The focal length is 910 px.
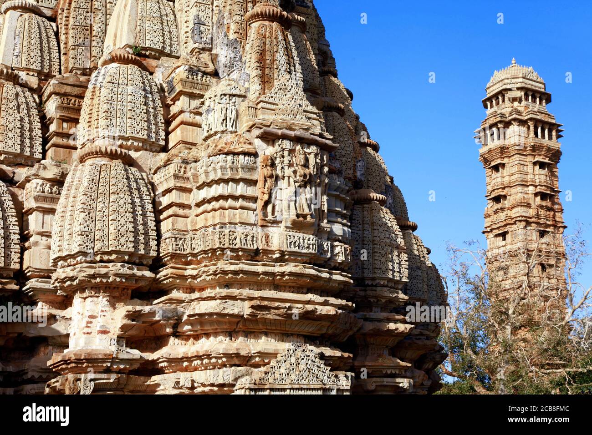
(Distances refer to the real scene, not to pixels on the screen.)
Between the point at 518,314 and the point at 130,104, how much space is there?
1728 centimetres

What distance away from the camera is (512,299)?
99.6 ft

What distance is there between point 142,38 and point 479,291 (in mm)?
16599

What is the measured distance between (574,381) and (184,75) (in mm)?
16771

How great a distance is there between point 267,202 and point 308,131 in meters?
1.65

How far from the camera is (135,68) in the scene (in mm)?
18641

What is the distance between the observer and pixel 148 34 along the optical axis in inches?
771

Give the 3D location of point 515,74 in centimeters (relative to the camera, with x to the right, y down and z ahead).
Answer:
(1156, -754, 4812)

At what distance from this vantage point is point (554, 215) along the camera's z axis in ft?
149

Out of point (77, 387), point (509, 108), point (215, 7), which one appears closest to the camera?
point (77, 387)

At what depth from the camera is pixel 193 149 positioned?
17.8 meters

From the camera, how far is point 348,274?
58.7 feet

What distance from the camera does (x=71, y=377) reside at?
16.1 m

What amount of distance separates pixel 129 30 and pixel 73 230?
16.8 ft

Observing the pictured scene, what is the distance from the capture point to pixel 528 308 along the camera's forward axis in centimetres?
3127

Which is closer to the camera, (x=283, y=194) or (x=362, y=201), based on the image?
(x=283, y=194)

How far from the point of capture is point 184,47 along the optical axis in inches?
765

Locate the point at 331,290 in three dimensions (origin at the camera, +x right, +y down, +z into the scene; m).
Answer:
(0.66, 1.38, 17.12)

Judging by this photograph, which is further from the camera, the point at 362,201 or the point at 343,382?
the point at 362,201

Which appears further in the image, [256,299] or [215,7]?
[215,7]

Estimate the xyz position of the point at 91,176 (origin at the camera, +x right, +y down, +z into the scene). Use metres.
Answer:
(-3.80, -0.77, 17.00)

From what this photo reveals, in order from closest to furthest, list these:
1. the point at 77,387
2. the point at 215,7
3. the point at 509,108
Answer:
the point at 77,387
the point at 215,7
the point at 509,108

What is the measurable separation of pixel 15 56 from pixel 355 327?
9.71 m
